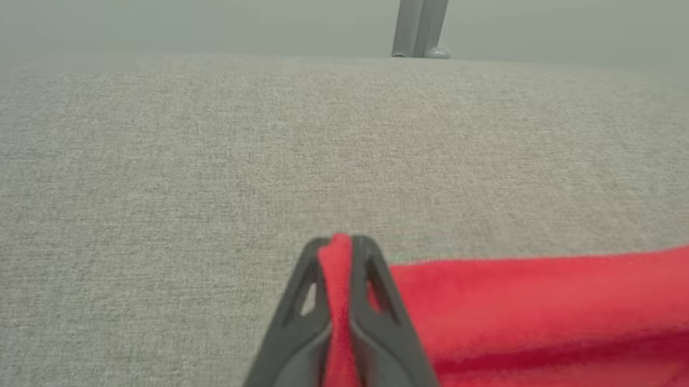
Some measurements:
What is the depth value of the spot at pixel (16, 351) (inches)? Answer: about 6.0 inches
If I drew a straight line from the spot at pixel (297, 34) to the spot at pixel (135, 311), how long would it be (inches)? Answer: about 20.7 inches
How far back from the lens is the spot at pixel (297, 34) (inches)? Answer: about 24.9 inches
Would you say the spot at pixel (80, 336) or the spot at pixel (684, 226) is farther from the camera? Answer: the spot at pixel (684, 226)
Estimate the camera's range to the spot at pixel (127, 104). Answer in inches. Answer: about 10.6 inches
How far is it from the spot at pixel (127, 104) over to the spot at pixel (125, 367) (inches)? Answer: about 6.5 inches
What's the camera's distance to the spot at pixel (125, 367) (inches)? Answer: about 6.0 inches
